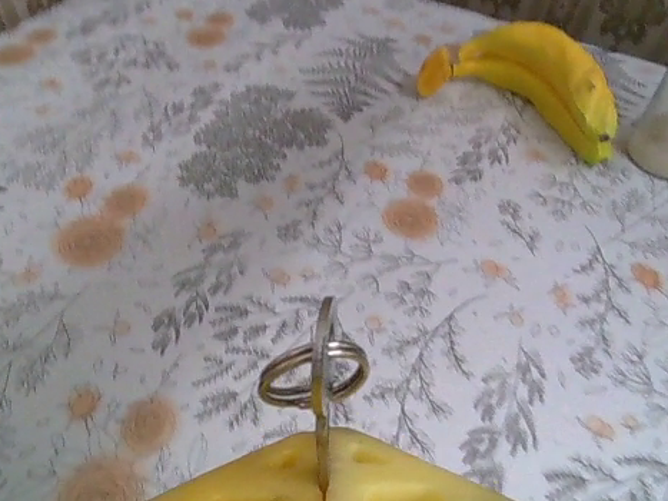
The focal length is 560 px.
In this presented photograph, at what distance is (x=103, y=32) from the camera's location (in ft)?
1.805

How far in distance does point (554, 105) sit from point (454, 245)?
0.180m

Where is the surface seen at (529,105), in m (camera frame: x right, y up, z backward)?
(0.177, 0.132, -0.511)

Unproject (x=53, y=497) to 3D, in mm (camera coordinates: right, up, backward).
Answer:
(-133, -117, -256)

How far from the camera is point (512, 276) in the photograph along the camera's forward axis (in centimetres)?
37.1

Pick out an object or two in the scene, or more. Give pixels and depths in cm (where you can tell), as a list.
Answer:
- banana (539, 70): 47.8 cm
- small steel split ring (265, 381)

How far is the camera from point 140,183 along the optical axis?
0.406m

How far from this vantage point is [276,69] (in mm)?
524

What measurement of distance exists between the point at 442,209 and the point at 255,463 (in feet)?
1.144

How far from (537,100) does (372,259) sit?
239 millimetres

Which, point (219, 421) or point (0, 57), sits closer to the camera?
point (219, 421)

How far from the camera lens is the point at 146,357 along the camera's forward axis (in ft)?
1.020

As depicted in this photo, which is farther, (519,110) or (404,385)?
(519,110)

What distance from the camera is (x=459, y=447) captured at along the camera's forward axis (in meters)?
0.289

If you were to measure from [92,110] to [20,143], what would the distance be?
0.211ft

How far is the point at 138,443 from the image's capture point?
277mm

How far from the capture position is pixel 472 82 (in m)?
0.531
